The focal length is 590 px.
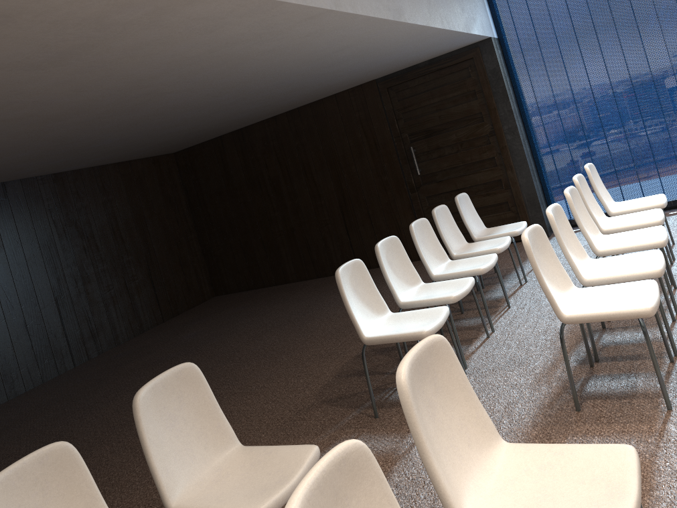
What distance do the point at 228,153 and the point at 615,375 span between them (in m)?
6.85

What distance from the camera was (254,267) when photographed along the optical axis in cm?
931

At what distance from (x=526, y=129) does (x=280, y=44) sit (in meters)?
3.94

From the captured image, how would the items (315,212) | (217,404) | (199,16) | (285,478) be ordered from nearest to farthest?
1. (285,478)
2. (217,404)
3. (199,16)
4. (315,212)

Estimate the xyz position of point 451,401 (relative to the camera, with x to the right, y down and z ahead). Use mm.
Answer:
(368, 473, 2006)

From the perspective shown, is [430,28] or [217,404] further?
[430,28]

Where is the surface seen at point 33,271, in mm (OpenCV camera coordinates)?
(-3762, 200, 7357)

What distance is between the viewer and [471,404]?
2050 millimetres

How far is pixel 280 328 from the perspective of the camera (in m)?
6.53

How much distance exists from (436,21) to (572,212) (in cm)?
221

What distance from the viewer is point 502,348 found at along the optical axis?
415 centimetres

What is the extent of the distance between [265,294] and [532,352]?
5.32 metres

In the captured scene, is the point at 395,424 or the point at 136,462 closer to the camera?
the point at 395,424

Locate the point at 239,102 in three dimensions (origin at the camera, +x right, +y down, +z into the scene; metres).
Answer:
(-1.07, -1.62, 6.18)

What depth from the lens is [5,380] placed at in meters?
6.97

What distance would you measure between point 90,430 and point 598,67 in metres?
6.21

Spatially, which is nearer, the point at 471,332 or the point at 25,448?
the point at 471,332

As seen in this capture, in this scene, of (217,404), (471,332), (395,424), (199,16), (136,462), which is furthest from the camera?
(471,332)

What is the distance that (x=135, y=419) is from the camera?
2354 millimetres

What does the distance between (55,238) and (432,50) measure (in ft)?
17.4

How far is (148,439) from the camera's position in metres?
2.36

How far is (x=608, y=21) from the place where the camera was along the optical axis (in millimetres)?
6181

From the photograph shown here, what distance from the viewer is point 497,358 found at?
13.2 ft
